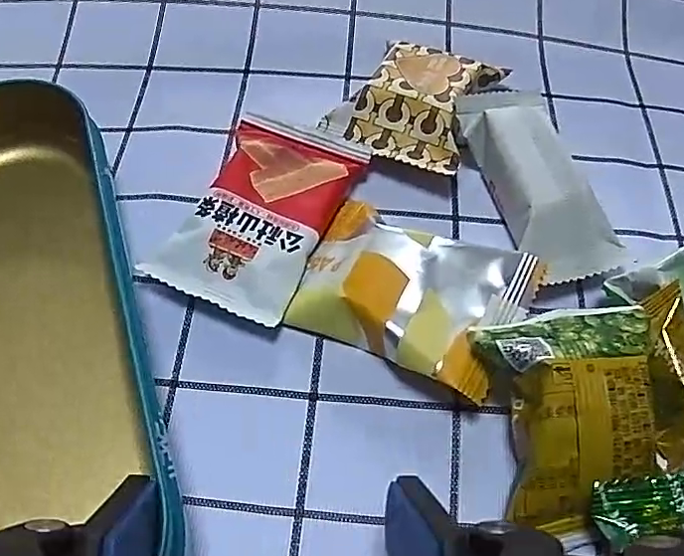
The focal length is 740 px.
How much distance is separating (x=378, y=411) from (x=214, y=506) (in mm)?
53

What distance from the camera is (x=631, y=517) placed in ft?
0.56

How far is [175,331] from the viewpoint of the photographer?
0.725 ft

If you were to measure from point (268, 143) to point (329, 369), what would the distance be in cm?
8.3

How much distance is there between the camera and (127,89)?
0.29 m

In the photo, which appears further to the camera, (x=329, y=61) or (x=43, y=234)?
(x=329, y=61)

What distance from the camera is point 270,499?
0.19 metres

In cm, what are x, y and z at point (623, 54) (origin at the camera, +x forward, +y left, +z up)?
(30.5, -12.6, 10.0)

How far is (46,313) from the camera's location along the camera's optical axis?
0.22 meters

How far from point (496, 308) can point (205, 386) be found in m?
0.09

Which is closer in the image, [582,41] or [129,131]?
[129,131]

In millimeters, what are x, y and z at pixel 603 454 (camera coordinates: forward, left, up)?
(173, -66, -43)

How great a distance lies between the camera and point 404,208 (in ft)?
0.82

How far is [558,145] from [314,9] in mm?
127

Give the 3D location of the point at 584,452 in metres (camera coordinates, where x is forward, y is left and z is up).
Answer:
(0.174, -0.060, -0.042)

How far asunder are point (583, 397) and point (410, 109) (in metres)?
0.12

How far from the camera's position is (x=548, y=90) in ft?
0.95

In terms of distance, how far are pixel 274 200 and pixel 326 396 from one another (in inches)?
2.63

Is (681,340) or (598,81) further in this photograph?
(598,81)

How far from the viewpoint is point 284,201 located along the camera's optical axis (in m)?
0.24

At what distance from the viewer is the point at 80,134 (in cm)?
24.7

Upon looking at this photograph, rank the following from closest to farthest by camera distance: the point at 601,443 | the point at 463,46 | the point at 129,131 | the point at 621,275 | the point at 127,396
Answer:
the point at 601,443, the point at 127,396, the point at 621,275, the point at 129,131, the point at 463,46

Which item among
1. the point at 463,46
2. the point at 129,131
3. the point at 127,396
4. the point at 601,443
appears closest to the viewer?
the point at 601,443
